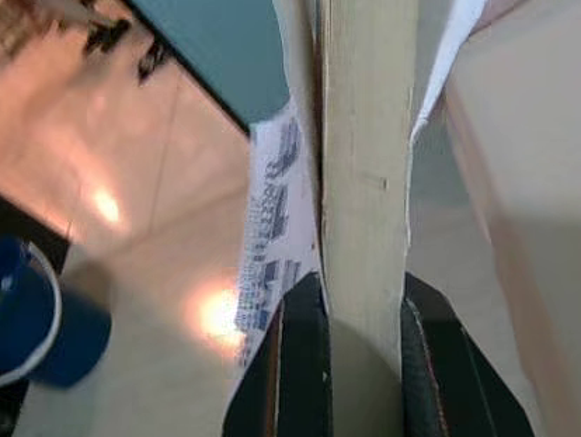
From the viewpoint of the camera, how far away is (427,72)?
96 millimetres

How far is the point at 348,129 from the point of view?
9.0 cm

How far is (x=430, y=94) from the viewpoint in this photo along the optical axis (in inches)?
3.77

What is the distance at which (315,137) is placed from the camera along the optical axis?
9.6cm

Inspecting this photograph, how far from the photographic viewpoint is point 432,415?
7.1cm

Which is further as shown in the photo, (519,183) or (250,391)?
(519,183)

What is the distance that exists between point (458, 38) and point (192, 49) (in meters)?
1.082

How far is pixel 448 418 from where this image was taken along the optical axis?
68 millimetres

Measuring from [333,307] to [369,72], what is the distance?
0.038 meters

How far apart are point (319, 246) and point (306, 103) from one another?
0.082 ft

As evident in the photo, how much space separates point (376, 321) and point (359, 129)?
0.030 meters

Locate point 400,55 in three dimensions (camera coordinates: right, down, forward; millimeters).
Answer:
(18, -26, 91)

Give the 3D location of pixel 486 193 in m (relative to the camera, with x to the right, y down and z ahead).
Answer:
(0.158, -0.020, 0.452)

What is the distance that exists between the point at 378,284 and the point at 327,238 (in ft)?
0.034

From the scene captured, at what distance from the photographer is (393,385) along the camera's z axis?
8.3cm

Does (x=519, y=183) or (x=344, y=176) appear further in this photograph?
(x=519, y=183)

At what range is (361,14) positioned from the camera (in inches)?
3.60

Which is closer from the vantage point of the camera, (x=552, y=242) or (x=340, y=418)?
(x=340, y=418)

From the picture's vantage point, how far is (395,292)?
8.5 centimetres

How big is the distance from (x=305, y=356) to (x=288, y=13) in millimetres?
62

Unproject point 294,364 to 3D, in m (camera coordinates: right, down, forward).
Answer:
(0.001, 0.019, 0.076)
